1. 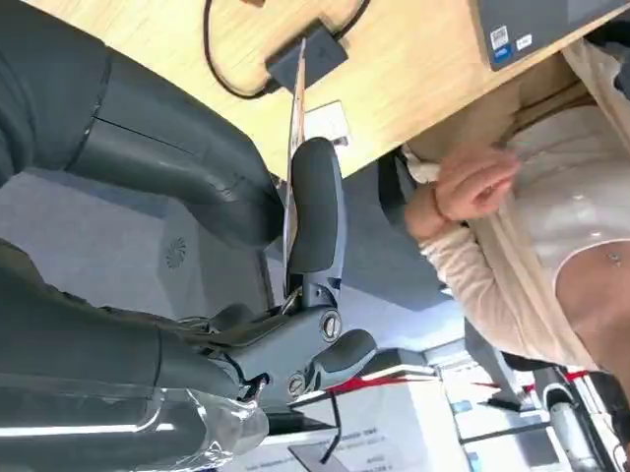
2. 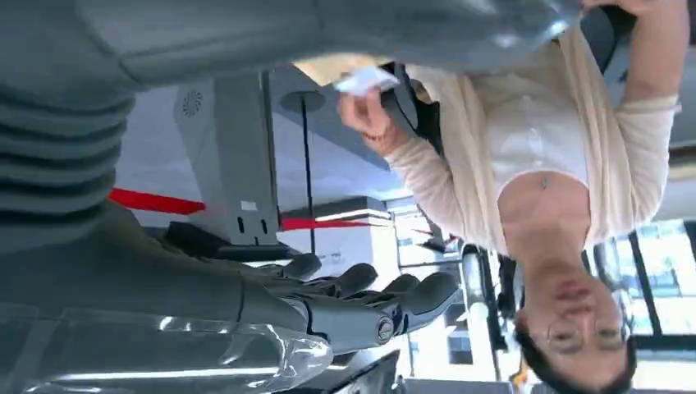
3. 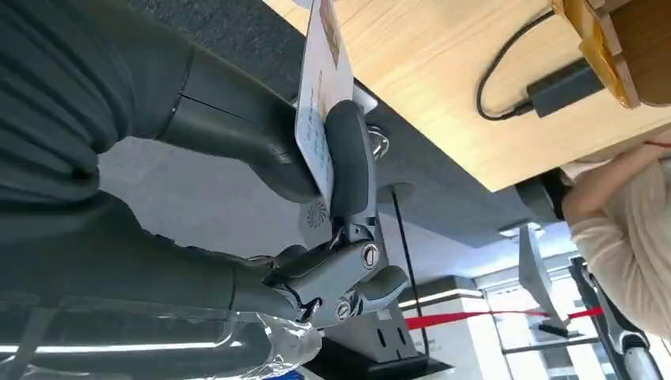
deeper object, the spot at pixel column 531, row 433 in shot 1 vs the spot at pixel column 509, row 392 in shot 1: The spot at pixel column 531, row 433 in shot 1
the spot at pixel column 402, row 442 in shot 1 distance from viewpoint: 481 cm
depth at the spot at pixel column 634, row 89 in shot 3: 17 cm
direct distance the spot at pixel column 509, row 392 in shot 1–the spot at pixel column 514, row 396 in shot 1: 4 cm
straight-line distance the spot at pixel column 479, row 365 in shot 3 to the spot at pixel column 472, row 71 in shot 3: 520 cm
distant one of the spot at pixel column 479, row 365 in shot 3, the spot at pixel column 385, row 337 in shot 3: The spot at pixel column 479, row 365 in shot 3
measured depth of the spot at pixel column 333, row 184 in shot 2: 458 cm
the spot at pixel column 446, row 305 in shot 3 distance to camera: 507 cm
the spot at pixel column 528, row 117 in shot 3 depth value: 40 cm
